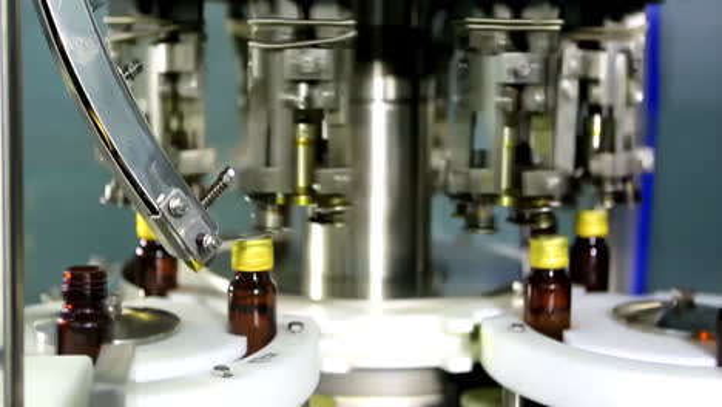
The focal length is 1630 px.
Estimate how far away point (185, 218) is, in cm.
91.1
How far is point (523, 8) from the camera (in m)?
1.174
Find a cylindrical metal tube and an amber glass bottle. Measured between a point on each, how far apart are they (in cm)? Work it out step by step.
Cylindrical metal tube: pixel (389, 185), depth ≈ 122.2 cm
Amber glass bottle: pixel (253, 293), depth ≈ 104.8 cm
Offset across the image ≈ 11.5 cm
Depth offset = 122.2 - 104.8 = 17.4 cm
Total distance = √(offset across the image² + depth offset²) = √(11.5² + 17.4²) = 20.9 cm
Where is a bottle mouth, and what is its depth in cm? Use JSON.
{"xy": [85, 282], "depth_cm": 99.0}
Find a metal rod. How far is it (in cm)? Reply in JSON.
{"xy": [303, 43], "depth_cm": 112.7}
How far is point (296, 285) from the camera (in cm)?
121.3
